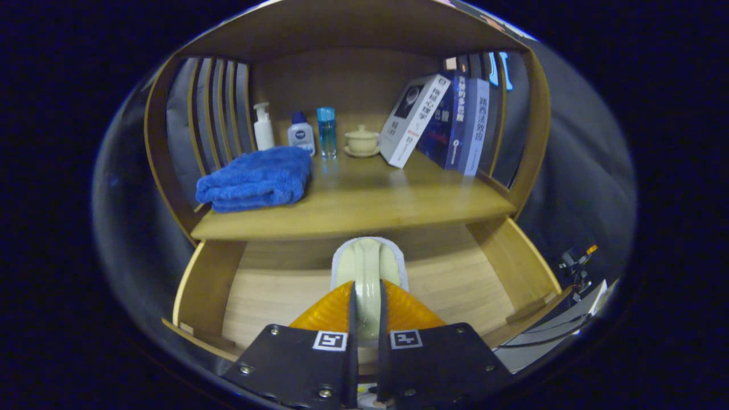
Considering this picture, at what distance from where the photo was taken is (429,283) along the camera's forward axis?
27.2cm

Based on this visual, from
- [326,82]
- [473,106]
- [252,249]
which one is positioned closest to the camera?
[473,106]

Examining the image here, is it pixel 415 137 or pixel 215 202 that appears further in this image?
pixel 415 137

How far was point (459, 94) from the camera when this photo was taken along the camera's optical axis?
10.23 inches

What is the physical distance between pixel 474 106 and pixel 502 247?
0.309 m

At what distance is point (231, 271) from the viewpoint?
0.256 m

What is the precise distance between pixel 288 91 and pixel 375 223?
1.480ft

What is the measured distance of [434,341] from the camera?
0.056 metres

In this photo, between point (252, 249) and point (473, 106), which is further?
point (252, 249)

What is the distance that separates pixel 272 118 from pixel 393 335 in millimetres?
553

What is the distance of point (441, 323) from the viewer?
76 mm

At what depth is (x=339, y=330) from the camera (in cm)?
7.4

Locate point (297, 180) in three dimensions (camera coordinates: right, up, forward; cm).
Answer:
(-9.8, 5.0, 23.8)

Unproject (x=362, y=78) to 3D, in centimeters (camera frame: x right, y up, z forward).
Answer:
(-1.6, 39.7, 36.1)

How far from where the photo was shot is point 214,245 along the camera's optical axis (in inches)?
8.78

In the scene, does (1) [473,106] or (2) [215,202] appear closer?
(2) [215,202]

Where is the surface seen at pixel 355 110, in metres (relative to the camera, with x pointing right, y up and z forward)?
(-0.036, 0.307, 0.421)

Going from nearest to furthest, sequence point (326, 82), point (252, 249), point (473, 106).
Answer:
point (473, 106) < point (252, 249) < point (326, 82)

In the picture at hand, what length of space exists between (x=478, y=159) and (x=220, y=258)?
54.3 cm

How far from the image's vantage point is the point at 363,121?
443 mm

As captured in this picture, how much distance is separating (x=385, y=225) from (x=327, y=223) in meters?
0.071

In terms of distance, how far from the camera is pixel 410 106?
327 mm

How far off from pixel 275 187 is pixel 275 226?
0.059m
